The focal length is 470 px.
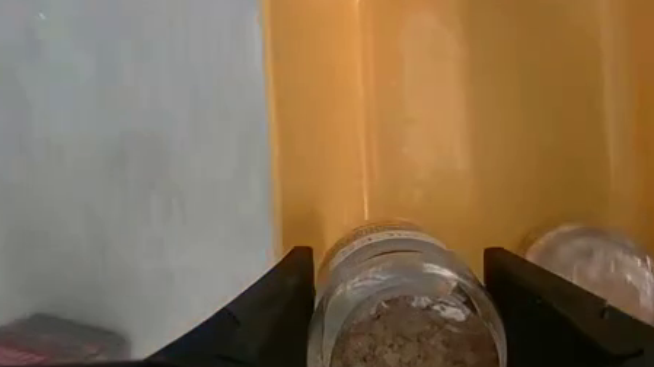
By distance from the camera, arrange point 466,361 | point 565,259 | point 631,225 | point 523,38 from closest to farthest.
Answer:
point 466,361
point 565,259
point 631,225
point 523,38

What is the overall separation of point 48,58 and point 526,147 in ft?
0.842

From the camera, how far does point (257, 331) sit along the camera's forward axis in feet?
0.221

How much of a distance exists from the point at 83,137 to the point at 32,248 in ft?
0.222

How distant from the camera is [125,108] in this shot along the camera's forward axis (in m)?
0.258

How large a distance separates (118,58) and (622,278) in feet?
0.835

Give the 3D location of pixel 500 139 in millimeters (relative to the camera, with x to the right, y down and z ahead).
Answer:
(77, -20, 205)

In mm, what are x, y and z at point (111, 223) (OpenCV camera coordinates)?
(-113, 21, 257)

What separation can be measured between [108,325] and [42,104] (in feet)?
0.416

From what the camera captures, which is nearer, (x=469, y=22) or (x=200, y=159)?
(x=469, y=22)

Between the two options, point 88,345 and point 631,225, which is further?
point 88,345

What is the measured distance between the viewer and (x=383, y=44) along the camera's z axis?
21.9cm

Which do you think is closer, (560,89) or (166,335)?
(560,89)

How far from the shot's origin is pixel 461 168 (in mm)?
208

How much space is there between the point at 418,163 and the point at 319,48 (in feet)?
0.219

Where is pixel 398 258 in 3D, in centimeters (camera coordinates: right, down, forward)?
(1.5, 1.5, 9.6)

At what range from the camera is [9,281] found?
27.2 cm

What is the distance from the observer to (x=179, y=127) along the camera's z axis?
9.80 inches

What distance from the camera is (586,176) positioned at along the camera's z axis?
19.4cm

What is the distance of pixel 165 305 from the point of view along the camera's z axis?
24.7cm

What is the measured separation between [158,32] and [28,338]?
0.528 feet

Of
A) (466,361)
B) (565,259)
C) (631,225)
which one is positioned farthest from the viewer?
(631,225)

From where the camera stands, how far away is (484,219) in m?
0.205
